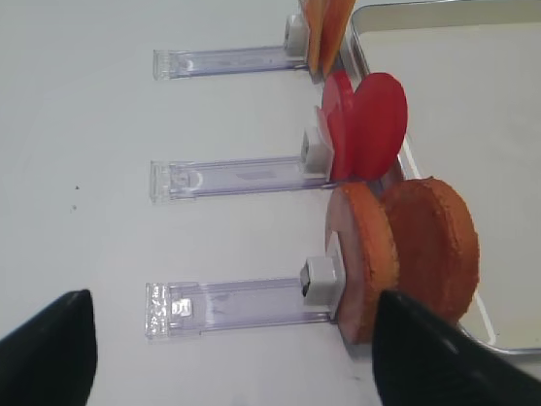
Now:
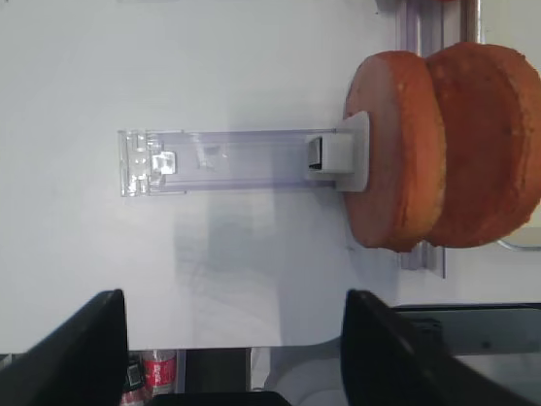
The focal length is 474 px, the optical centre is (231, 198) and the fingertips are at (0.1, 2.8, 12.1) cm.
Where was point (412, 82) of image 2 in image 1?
[360, 199]
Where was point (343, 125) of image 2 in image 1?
[325, 255]
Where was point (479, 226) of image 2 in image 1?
[443, 294]
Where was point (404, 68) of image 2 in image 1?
[353, 191]
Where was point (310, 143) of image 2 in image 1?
[301, 273]
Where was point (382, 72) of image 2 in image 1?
[340, 199]
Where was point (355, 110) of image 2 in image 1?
[329, 236]
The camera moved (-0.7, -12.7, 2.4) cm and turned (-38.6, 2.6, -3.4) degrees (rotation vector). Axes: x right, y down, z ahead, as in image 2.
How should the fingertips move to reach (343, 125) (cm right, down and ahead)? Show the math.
Same point in image 1: (325, 255)
Lens distortion: small
With the camera's turn undone = (325, 255) rotated by (38.6, -2.6, 3.4) degrees = (322, -88)
Parallax in y = -88 - 125 = -213 px
Pixels from centre = -88 - 198 = -286 px
Depth = (focal length · move down - pixels from centre · move ahead) / parallax = (474 · (-12.7) - (-286) · 2.4) / (-213) = (-6019.8 - (-686.4)) / (-213) = -5333.4 / (-213) = 25.0 cm
Right of the camera = (x - centre x) · depth / focal length = (343 - 231) · 25.0 / 474 = 5.9 cm
Down from the camera = (y - centre y) · depth / focal length = (125 - 198) · 25.0 / 474 = -3.9 cm
From the fingertips = (right, down, depth) - fingertips = (5.9, -3.9, 25.0) - (0.1, 2.8, 12.1) = (5.8, -6.7, 12.9) cm
If I closed now, would that point be between the fingertips? no
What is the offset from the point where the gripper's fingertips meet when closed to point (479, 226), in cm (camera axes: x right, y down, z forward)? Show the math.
Same point in image 1: (443, 294)
Lens distortion: small
With the camera's turn undone = (443, 294) rotated by (38.6, -2.6, 3.4) degrees = (439, -30)
Parallax in y = -30 - 226 = -256 px
Pixels from centre = -30 - 198 = -228 px
Depth = (focal length · move down - pixels from centre · move ahead) / parallax = (474 · (-12.7) - (-228) · 2.4) / (-256) = (-6019.8 - (-547.2)) / (-256) = -5472.6 / (-256) = 21.4 cm
Right of the camera = (x - centre x) · depth / focal length = (479 - 231) · 21.4 / 474 = 11.2 cm
Down from the camera = (y - centre y) · depth / focal length = (226 - 198) · 21.4 / 474 = 1.3 cm
From the fingertips = (right, down, depth) - fingertips = (11.2, 1.3, 21.4) - (0.1, 2.8, 12.1) = (11.1, -1.5, 9.3) cm
If I closed now, would that point be between the fingertips? no
